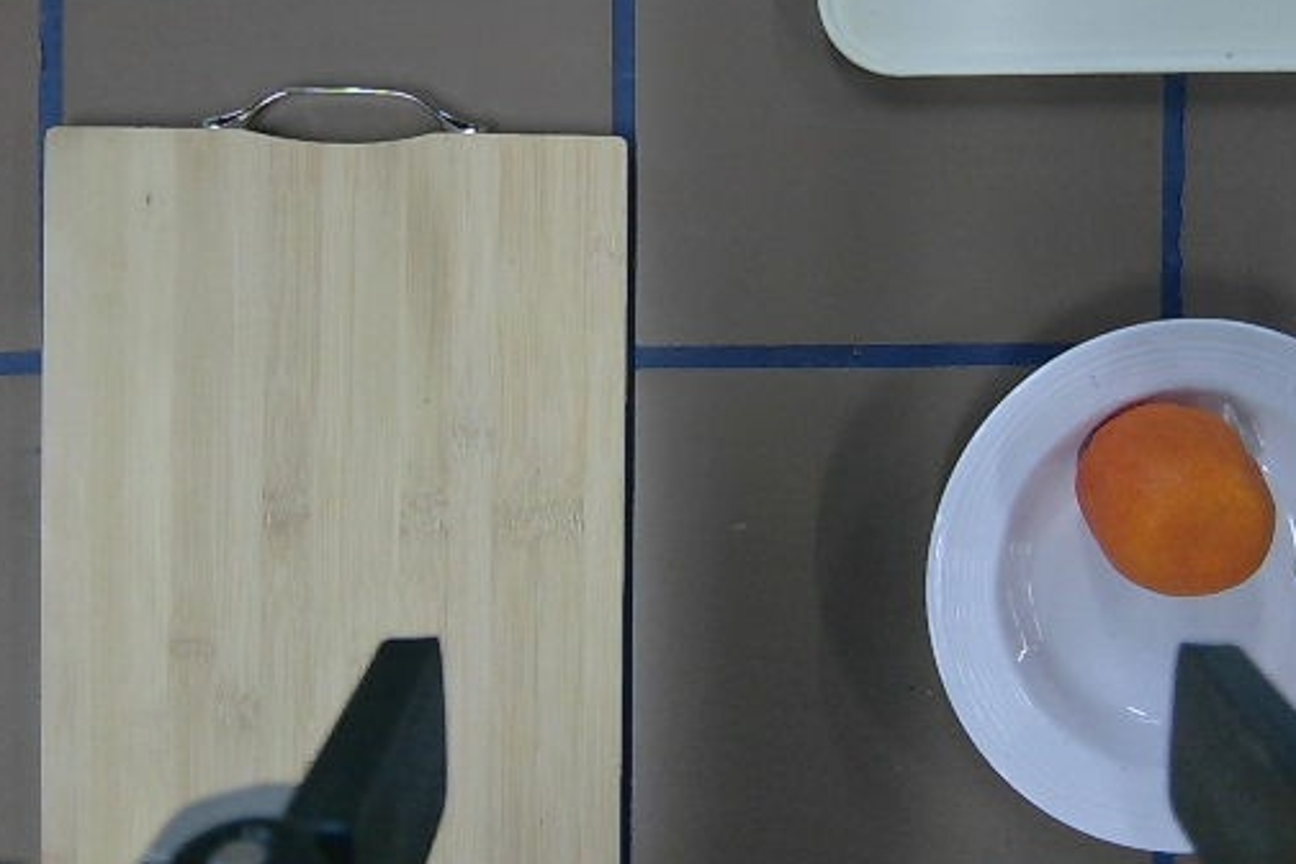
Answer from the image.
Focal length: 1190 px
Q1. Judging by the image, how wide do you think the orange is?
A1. approx. 6.7 cm

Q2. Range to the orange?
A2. approx. 45.3 cm

